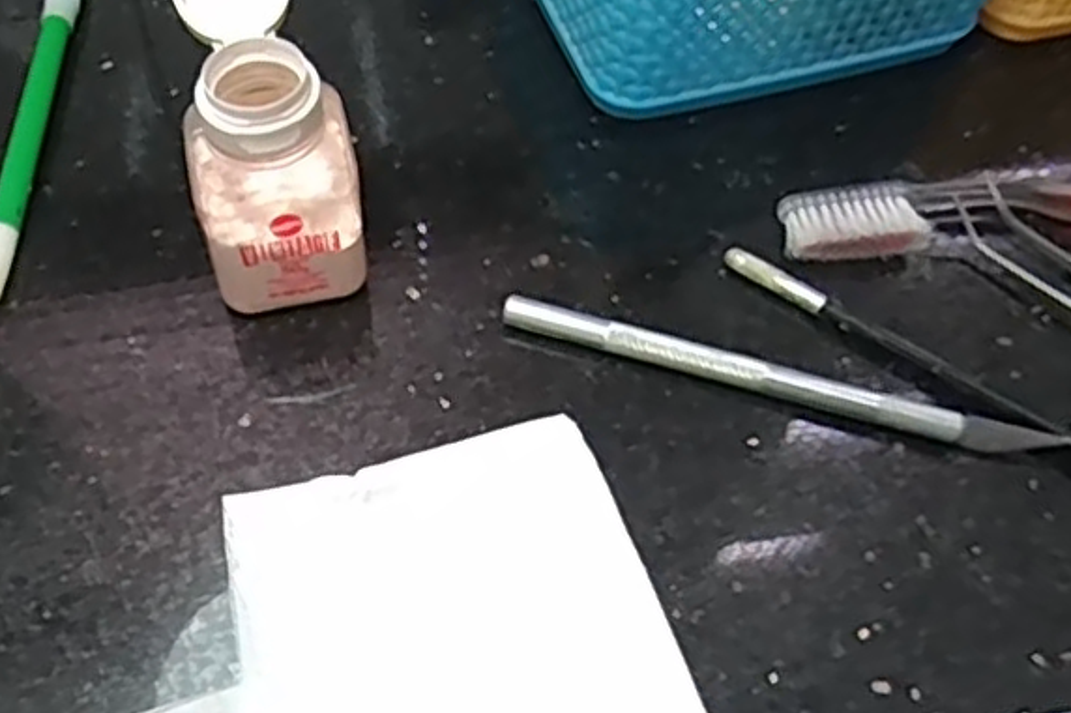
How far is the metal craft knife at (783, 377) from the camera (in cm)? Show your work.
Edges: (500, 312), (1039, 450)
Physical size across the view: about 14.3 cm
Size in pixels = sqrt((1039 - 500)^2 + (450 - 312)^2) = 556 px
Focal length: about 1040 px
Distance from the camera = focal length * physical size / size in pixels = 1040 * 14.3 / 556 = 26.7 cm
